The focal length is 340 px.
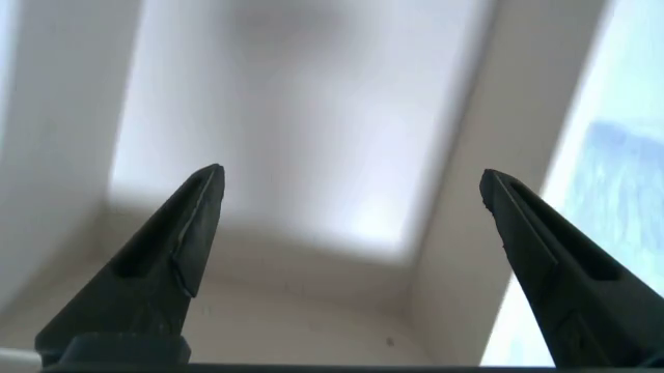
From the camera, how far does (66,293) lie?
25.8 cm

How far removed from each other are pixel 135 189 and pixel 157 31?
0.469ft

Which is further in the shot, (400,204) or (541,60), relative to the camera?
(400,204)

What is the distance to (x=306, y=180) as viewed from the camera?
1.113ft

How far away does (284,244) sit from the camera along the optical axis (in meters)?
0.345

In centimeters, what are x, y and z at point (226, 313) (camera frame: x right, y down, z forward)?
(-8.7, 10.8, 28.5)

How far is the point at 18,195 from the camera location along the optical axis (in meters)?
0.205

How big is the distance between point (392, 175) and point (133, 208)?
0.254 m

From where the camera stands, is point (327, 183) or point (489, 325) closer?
point (489, 325)

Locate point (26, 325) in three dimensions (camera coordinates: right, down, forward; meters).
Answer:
(-0.198, 0.091, 0.219)

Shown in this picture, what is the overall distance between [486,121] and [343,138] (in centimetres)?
12.8

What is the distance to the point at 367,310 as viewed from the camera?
1.158ft

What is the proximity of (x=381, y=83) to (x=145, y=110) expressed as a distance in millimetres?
219

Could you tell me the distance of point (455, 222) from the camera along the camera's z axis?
301mm

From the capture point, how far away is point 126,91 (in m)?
0.297

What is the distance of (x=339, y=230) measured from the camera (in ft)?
1.160

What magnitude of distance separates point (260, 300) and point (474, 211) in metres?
0.209

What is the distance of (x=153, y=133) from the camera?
0.309m

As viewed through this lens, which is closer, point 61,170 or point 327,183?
point 61,170

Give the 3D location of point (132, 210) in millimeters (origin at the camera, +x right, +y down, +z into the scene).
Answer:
(-188, 24, 321)

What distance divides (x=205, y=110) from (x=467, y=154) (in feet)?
0.791
